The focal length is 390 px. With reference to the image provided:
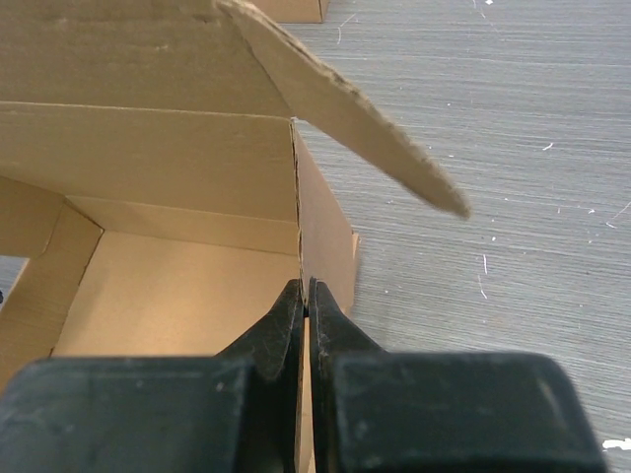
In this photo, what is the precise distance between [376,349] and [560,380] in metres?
0.051

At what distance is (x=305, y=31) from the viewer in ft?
1.534

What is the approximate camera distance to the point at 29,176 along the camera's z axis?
0.266 m

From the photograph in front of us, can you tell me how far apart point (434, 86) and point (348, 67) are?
0.097m

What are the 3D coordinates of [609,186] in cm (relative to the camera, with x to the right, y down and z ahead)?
(26.2, -4.8, 33.5)

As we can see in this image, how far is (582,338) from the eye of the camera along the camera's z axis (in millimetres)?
289

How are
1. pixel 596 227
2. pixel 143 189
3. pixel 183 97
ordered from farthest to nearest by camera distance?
pixel 596 227 > pixel 143 189 > pixel 183 97

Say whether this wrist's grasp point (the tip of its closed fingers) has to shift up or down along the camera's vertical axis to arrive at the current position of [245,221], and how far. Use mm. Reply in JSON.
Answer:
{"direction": "up", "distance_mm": 32}

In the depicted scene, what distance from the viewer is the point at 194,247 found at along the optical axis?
361mm

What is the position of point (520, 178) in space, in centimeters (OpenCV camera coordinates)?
(19.1, -5.7, 35.0)

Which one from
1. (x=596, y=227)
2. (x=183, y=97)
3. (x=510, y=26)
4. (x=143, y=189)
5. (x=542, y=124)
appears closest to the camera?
(x=183, y=97)

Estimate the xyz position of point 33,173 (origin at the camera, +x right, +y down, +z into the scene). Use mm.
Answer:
(-187, -45, 259)

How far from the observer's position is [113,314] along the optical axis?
1.143 ft

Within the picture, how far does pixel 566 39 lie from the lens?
1.341ft

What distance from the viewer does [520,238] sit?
32.7 centimetres

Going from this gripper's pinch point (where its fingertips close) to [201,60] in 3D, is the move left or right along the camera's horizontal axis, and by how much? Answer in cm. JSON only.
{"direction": "left", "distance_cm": 2.7}

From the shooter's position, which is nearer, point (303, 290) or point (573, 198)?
point (303, 290)

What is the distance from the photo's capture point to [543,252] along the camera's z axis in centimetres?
31.9

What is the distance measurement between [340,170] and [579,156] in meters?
0.219

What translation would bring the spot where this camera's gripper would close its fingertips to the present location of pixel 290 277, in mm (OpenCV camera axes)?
(-15, 14, 187)

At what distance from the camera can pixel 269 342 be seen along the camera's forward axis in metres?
0.087

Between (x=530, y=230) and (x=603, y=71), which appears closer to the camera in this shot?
(x=530, y=230)

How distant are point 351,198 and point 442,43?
0.222 meters

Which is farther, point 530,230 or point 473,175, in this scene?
point 473,175

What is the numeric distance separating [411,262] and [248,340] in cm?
26.3

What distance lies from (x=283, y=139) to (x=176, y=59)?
46mm

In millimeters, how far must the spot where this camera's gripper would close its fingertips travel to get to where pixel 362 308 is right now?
181
